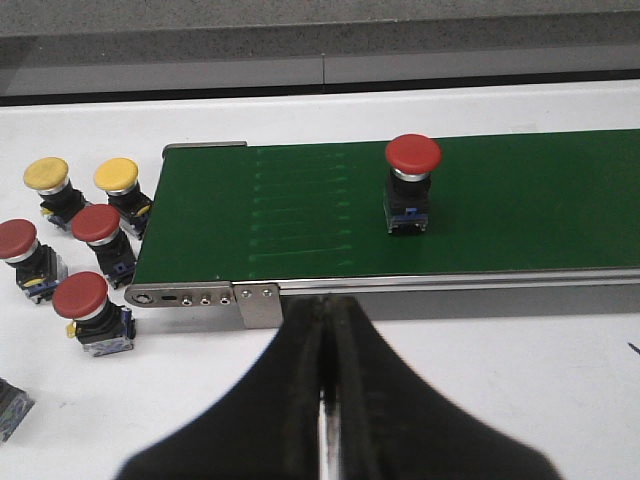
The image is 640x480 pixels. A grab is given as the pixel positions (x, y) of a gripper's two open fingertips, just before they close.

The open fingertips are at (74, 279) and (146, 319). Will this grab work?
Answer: No

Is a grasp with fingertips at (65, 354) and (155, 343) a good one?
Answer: No

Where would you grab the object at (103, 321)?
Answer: [[57, 337], [128, 286]]

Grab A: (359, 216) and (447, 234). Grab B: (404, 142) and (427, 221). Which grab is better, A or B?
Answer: B

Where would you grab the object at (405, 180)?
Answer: [[368, 176], [451, 187]]

